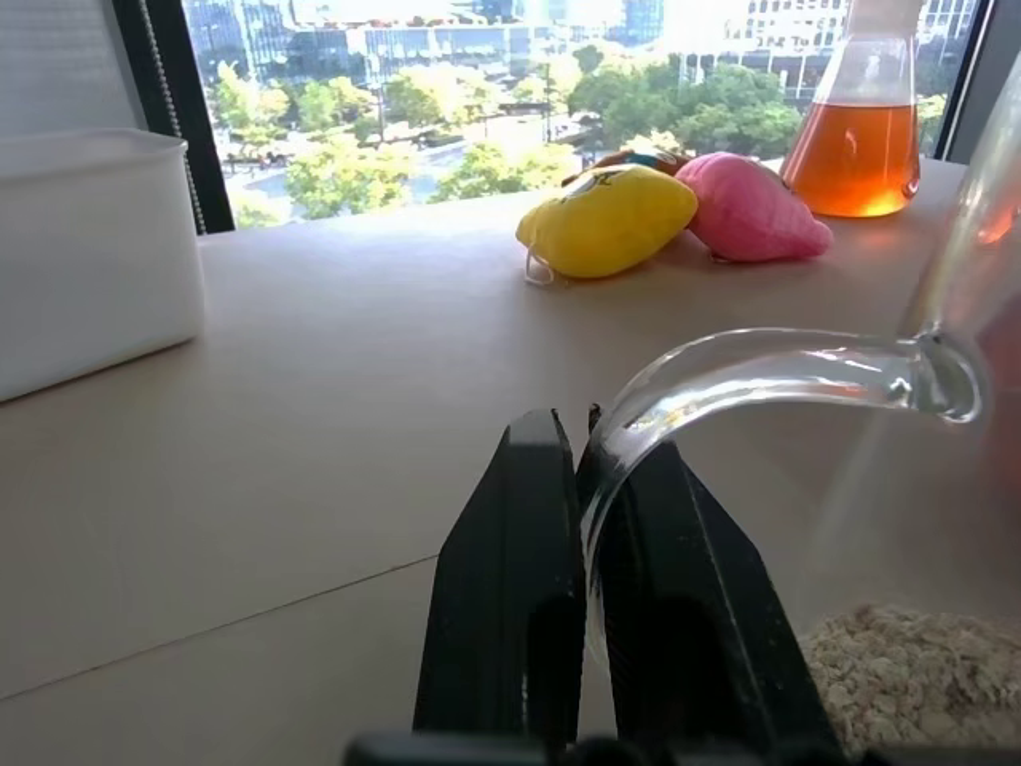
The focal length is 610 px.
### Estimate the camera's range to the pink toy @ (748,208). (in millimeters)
349 mm

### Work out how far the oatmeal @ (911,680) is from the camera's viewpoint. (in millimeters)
119 mm

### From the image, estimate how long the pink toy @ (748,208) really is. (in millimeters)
85 mm

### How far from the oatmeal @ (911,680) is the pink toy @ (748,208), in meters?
0.285 m

